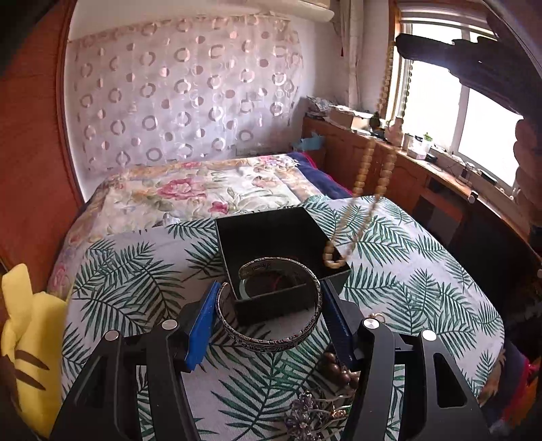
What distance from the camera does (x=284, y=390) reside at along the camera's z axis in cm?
15.7

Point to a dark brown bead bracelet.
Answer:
(342, 370)

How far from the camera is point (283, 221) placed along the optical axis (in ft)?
0.97

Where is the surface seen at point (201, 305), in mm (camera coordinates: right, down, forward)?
(-33, 35, 91)

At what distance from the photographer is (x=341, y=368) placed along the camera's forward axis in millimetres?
163

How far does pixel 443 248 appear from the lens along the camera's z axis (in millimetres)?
335

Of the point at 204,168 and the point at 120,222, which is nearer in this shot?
the point at 120,222

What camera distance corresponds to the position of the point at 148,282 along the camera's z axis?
239 mm

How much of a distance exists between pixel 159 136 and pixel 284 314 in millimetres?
2013

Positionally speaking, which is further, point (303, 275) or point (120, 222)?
point (120, 222)

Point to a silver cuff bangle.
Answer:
[271,336]

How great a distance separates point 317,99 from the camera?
73.93 inches

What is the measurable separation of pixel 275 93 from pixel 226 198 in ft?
4.91

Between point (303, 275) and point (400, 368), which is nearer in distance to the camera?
point (303, 275)

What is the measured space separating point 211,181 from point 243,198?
0.904 feet

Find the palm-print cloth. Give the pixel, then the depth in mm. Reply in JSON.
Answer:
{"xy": [423, 258], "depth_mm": 314}

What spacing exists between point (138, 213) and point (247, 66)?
1.68 metres

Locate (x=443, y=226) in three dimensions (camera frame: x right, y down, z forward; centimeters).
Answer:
(127.7, -3.2, 114.7)

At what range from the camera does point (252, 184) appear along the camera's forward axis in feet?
3.65

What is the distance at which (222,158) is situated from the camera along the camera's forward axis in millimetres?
2027

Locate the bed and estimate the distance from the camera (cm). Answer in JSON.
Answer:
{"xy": [190, 190], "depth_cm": 101.3}
